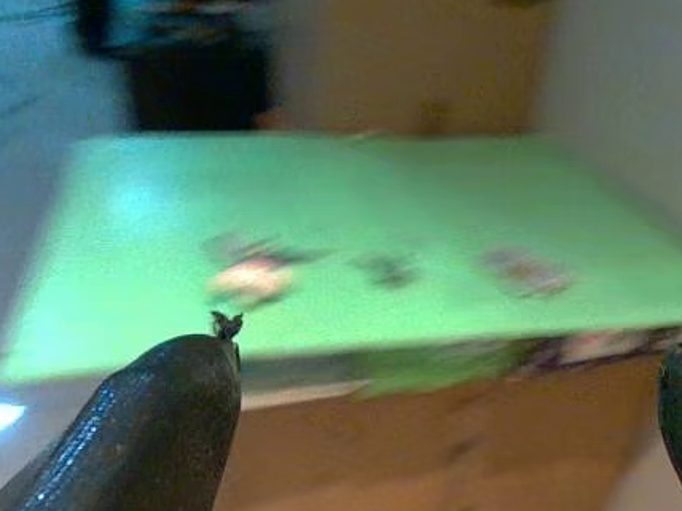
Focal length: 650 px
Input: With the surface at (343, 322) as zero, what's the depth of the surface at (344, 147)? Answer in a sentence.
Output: The surface at (344, 147) is more remote from the camera than the surface at (343, 322) by 36.1 cm.
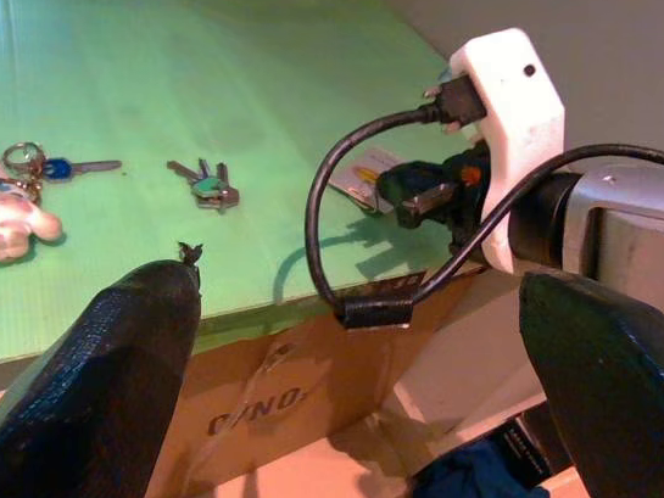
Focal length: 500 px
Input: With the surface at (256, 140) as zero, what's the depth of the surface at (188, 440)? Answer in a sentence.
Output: The surface at (188, 440) is more remote from the camera than the surface at (256, 140) by 15.3 cm.
